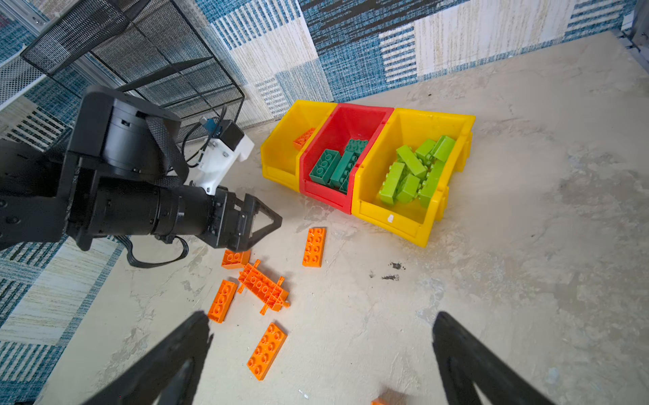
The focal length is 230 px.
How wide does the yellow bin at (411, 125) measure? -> Something like 11.9 cm.
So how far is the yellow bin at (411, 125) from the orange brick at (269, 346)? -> Estimated: 39.3 cm.
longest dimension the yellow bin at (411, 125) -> It comes to about 18.2 cm.
